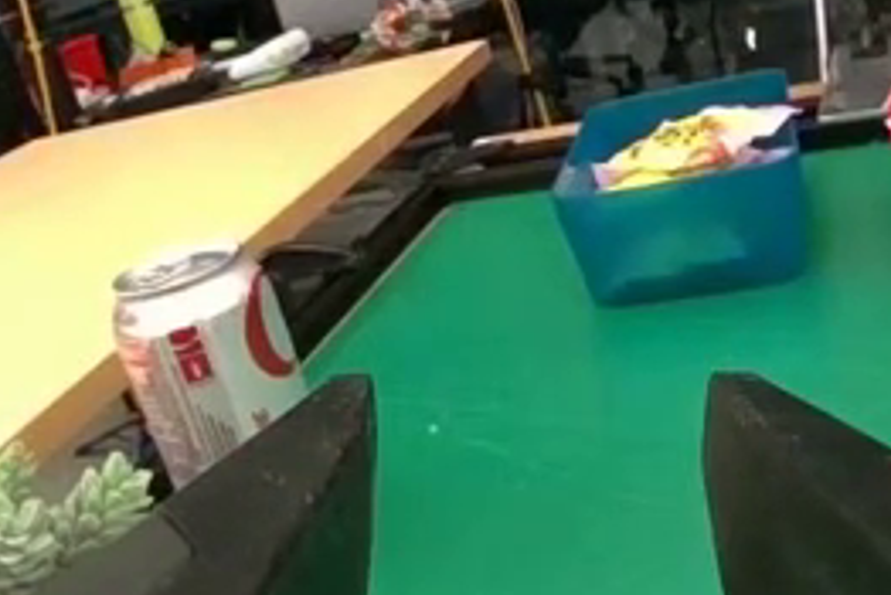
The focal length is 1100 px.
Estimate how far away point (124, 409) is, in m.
0.653
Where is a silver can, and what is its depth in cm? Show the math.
Location: (205, 338)
Edge pixels: (135, 385), (283, 326)
Size in pixels = √((283 - 135)² + (385 - 326)²) = 159 px
Real size ≈ 6.2 cm
Distance = focal length · real size / size in pixels = 1100 · 6.2 / 159 = 42.9 cm
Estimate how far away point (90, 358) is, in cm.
65.9
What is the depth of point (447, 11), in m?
2.161
